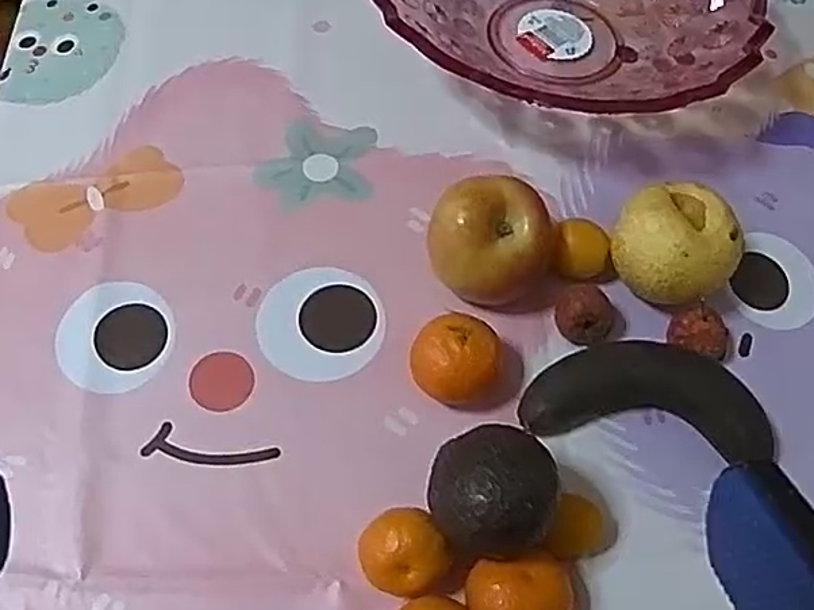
Question: I want the one farther from the camera, the apple located at column 491, row 236 or the dark avocado located at column 491, row 480.
Answer: The apple

Question: How wide should I open the fingers to get around the apple located at column 491, row 236?
Answer: 6.3 cm

Question: What distance separates the yellow pear located at column 672, row 242 from the camera?
Answer: 39.1 cm

